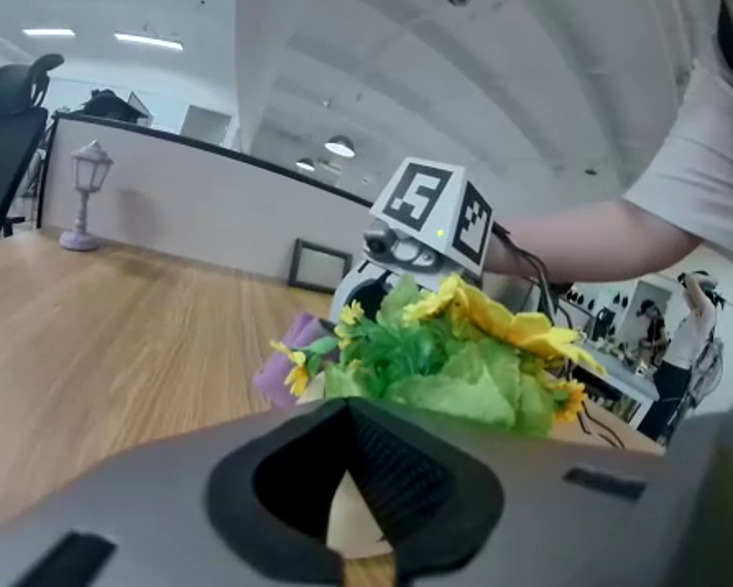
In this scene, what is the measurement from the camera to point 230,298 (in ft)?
1.196

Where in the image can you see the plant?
(459, 352)

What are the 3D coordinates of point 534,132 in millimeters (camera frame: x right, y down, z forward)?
(2876, -2611, 3247)

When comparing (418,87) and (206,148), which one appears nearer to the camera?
(206,148)

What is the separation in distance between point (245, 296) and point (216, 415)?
265 millimetres

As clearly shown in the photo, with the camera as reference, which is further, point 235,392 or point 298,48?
point 298,48

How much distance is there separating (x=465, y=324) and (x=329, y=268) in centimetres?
49.2

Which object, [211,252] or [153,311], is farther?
[211,252]

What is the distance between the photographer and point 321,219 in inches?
22.13

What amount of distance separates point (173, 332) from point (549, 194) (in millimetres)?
6090

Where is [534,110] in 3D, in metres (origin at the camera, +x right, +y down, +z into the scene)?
(2.588, -2.649, 2.780)

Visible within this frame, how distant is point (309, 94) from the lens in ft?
12.315

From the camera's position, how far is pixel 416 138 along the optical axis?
4650 mm

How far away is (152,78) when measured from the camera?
2352mm

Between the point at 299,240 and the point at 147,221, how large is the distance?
34.1 cm

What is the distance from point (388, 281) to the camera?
213 mm

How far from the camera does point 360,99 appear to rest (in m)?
3.708

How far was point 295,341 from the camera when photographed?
0.173 meters
